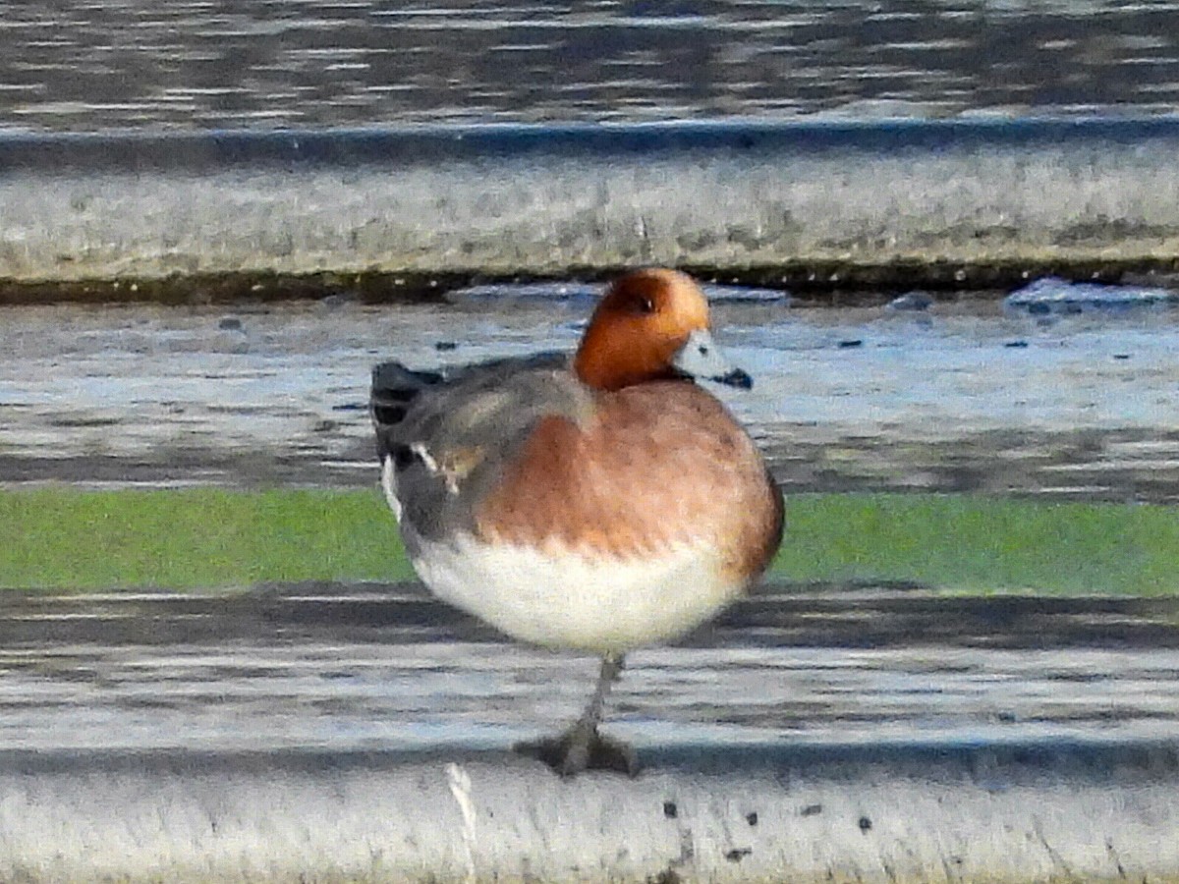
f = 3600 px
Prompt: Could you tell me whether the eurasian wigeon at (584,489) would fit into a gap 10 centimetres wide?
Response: no

